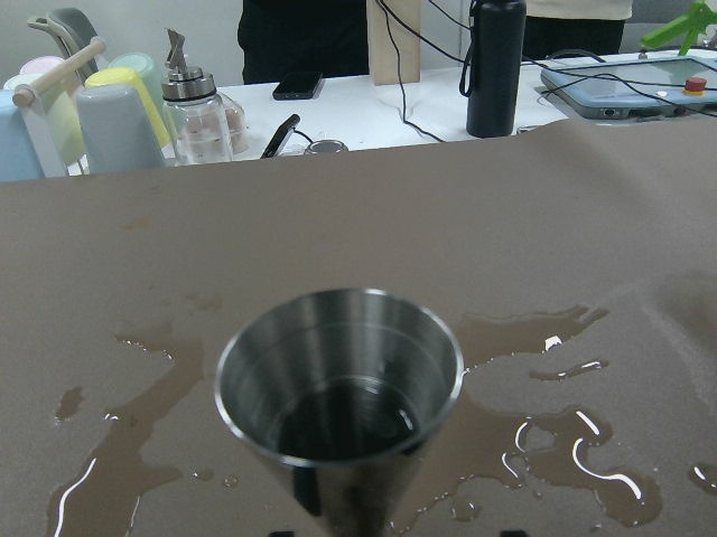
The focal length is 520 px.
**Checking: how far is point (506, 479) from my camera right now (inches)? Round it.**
Approx. 8 inches.

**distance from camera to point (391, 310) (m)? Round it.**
Approx. 0.12 metres.

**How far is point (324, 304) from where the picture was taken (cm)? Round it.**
Approx. 12 centimetres.

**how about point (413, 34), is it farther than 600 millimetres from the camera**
Yes.

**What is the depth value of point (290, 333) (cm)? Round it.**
Approx. 12 centimetres.

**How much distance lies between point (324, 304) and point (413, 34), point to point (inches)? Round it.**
Approx. 40 inches.

